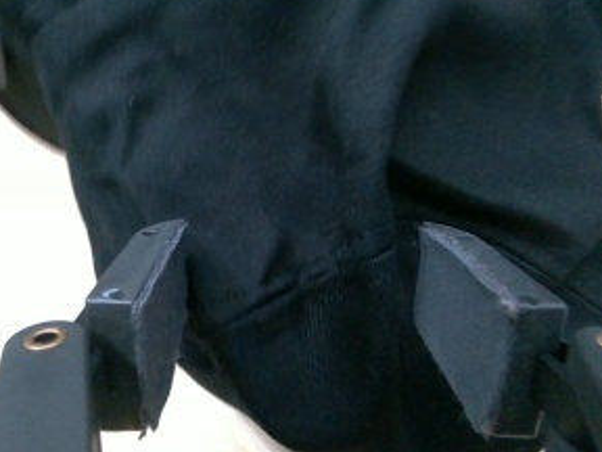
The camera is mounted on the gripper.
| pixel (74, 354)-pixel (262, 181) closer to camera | pixel (74, 354) |
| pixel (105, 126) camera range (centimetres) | 12.9 |
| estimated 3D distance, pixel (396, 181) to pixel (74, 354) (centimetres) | 7.2 |
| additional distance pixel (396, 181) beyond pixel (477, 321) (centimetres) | 2.3 |
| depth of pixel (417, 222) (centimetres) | 10.3 |
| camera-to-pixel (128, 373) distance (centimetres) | 7.0 |
